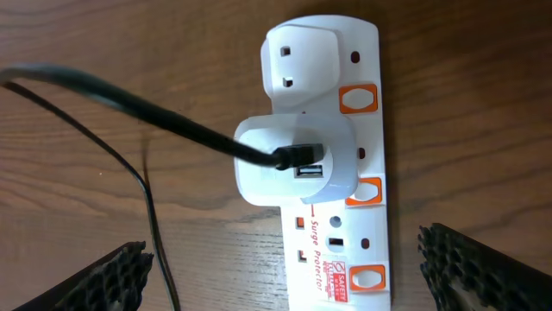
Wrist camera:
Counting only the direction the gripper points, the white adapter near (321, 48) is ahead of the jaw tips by 10 cm.
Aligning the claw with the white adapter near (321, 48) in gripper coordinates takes 3 cm right and 6 cm up.
